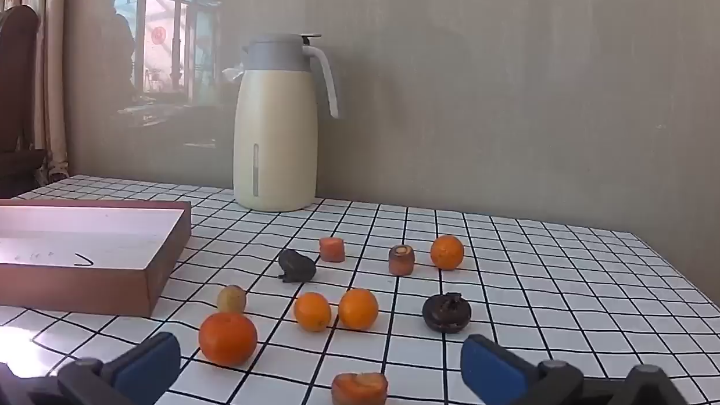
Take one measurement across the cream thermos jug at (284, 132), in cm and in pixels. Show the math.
Physical span ~ 26.9 cm
Endpoints: (277, 34), (290, 211)
Span in pixels = sqrt((290 - 277)**2 + (211 - 34)**2) = 177 px
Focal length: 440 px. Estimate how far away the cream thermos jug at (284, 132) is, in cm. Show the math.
Depth = focal length * physical span / span in pixels = 440 * 26.9 / 177 = 66.9 cm
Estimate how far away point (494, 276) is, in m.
0.475
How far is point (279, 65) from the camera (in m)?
0.599
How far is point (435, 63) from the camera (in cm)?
66.4
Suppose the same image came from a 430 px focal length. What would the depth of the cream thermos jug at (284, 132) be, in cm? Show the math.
Depth = focal length * physical span / span in pixels = 430 * 26.9 / 177 = 65.4 cm
